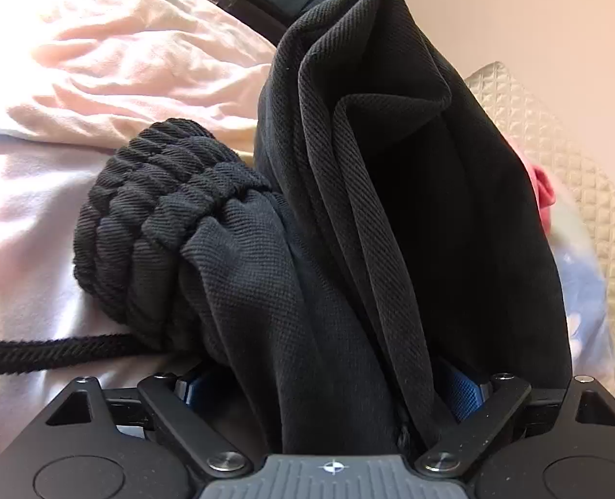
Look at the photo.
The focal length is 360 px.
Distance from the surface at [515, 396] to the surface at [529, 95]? Around 125.1 cm
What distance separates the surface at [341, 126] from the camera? Around 9.2 cm
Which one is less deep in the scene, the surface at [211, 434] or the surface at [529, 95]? The surface at [211, 434]
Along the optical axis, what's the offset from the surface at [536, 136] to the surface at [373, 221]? Around -84.1 cm
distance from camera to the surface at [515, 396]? Around 7.8 cm
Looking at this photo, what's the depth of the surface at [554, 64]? Around 92.9 cm
